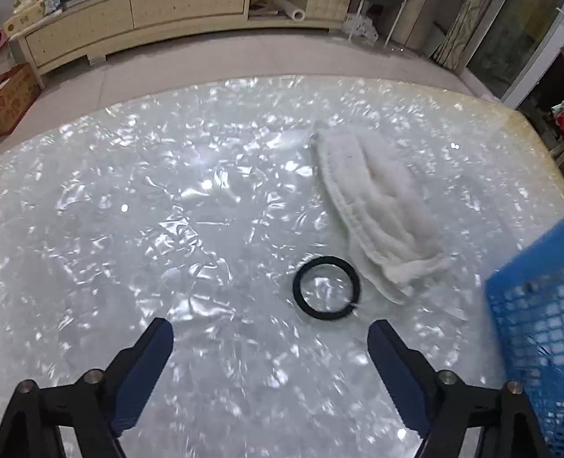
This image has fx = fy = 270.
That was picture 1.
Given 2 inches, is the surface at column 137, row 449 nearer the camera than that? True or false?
False.
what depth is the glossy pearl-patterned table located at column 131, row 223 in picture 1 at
Approximately 7.3 inches.
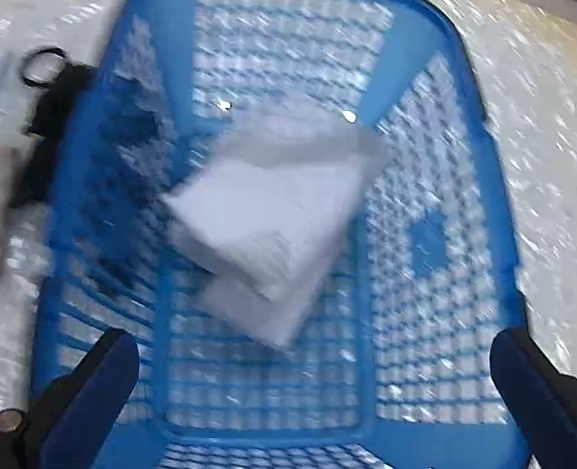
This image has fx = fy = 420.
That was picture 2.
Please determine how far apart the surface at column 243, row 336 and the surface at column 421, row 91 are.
Approximately 6.6 inches.
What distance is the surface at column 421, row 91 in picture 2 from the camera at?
Approximately 7.7 inches.
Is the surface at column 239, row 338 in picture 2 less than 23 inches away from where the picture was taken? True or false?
True.
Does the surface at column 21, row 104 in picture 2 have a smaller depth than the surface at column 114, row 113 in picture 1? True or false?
False.
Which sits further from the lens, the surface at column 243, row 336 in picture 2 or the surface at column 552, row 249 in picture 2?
The surface at column 552, row 249 in picture 2.
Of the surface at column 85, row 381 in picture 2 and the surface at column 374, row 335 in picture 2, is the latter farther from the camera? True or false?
True.
